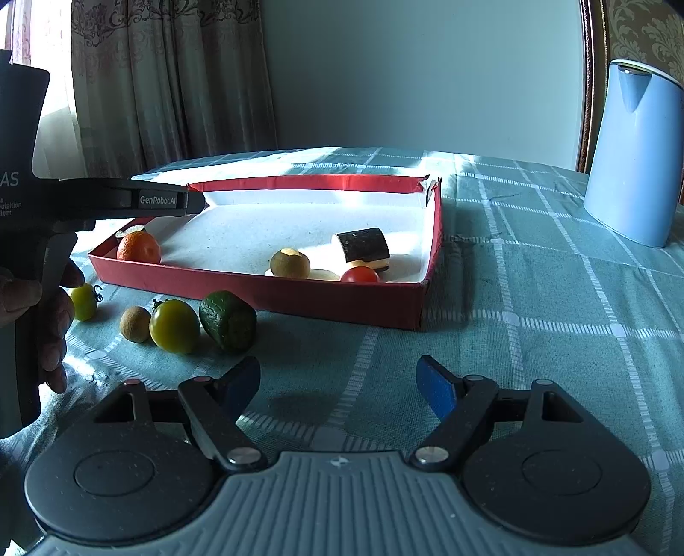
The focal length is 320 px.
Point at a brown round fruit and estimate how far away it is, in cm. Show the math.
Location: (290, 265)
Edge pixels: (269, 263), (310, 263)
Size in pixels = 310 - 269 = 41 px
Real size ≈ 2.9 cm
Depth = focal length × real size / size in pixels = 320 × 2.9 / 41 = 22.6 cm
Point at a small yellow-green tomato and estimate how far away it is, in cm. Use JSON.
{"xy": [84, 302], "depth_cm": 21.2}
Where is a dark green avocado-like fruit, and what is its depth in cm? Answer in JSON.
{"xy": [228, 321], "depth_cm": 17.5}
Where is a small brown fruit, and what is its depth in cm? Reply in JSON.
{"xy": [134, 323], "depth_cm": 18.9}
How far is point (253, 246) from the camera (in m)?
0.293
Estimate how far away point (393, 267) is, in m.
0.246
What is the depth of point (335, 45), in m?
0.974
